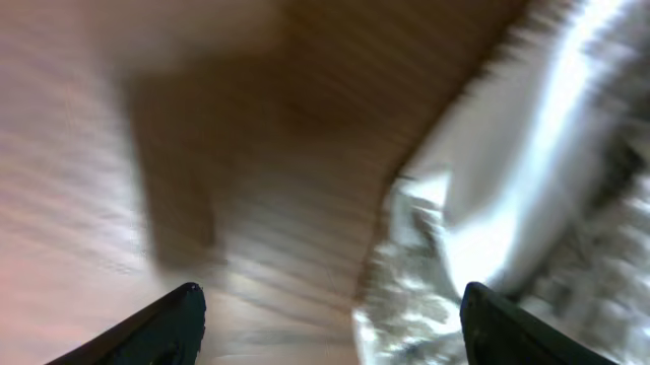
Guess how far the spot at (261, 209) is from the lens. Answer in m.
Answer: Estimated at 0.107 m.
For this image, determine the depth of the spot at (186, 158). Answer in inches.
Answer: 3.8 in, roughly.
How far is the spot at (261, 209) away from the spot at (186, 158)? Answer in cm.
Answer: Approximately 2.7 cm.
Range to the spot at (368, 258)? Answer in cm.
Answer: That's 12.2 cm.
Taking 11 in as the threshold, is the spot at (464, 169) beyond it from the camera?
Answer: no
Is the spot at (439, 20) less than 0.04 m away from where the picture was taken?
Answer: no
